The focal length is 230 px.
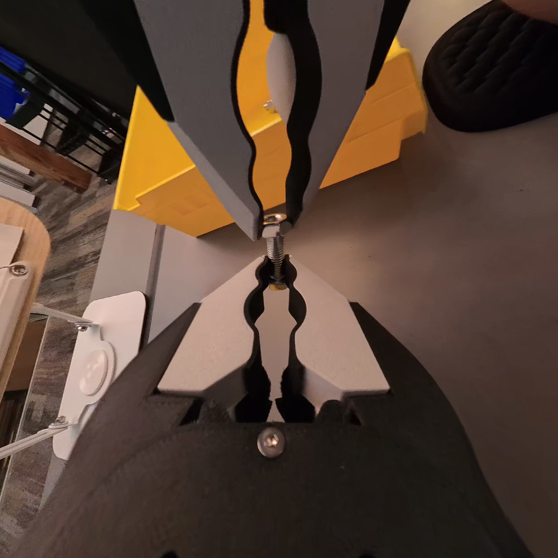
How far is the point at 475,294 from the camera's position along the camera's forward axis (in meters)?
0.171

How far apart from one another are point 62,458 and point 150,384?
440 millimetres

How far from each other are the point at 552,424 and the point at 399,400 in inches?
6.24

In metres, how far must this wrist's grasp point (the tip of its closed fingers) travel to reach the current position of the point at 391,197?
0.139

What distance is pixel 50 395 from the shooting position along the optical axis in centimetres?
173.0

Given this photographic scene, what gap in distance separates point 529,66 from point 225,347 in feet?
0.973

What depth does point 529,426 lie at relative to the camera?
5.55 inches

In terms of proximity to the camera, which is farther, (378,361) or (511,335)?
(511,335)

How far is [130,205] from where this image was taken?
0.260 m

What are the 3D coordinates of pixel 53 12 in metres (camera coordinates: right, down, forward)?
(-0.591, -0.699, 0.614)

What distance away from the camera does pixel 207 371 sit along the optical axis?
0.226 feet

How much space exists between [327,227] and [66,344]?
2.383 m

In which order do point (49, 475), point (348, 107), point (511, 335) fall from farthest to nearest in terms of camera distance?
point (49, 475) → point (511, 335) → point (348, 107)

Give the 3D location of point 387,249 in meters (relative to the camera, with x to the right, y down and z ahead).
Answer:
(0.096, -0.026, 0.208)

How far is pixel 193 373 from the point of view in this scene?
2.69 inches

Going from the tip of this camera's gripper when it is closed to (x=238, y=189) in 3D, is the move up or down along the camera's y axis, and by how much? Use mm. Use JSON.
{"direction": "up", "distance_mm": 21}

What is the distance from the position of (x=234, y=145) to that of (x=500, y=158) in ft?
0.741

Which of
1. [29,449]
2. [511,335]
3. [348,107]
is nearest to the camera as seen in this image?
[348,107]

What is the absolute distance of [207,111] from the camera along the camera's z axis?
0.229 ft

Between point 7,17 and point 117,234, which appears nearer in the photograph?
point 117,234

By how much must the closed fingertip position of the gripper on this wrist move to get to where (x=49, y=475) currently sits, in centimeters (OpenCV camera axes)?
(-32.5, 29.5, 18.0)

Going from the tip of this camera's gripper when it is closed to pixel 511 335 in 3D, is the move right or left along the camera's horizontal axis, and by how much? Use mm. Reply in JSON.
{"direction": "right", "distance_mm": 155}

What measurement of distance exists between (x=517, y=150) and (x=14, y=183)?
5.192m

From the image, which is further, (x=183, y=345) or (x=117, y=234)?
(x=117, y=234)

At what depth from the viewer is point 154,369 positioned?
7.0 cm

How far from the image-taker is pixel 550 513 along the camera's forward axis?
12.9cm

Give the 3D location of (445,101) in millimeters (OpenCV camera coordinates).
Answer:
(147, -156, 207)
